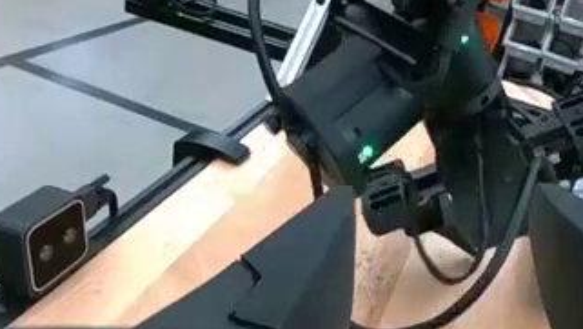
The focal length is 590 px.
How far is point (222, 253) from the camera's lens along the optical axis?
424 mm

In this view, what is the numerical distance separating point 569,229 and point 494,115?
273mm

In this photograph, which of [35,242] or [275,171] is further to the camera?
[275,171]

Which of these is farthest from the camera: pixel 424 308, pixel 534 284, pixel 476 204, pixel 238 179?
pixel 238 179

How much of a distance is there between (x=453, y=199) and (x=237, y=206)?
17.8 cm

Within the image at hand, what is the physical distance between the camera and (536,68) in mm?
2163

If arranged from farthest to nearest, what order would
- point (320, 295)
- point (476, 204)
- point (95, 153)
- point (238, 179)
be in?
point (95, 153), point (238, 179), point (476, 204), point (320, 295)

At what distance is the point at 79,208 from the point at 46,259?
0.03 m

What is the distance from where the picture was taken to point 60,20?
2987 millimetres

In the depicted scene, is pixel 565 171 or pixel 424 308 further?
pixel 424 308

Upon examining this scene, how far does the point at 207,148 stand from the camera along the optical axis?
0.53m

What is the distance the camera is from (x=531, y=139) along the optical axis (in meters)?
0.36

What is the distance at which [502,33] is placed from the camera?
2.26 meters

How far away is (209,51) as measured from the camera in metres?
2.95

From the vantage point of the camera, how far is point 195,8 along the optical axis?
2.593 ft

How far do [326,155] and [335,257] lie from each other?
0.22 m

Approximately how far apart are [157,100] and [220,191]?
2.03m

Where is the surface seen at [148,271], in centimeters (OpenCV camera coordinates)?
(-8.9, 6.7, 40.1)

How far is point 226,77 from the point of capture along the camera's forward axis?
271.4 cm

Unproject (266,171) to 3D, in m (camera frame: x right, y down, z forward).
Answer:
(-0.020, 0.005, 0.519)

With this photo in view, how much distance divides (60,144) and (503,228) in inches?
77.01

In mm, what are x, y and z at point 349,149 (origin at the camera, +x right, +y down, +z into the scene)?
(30, -7, 293)
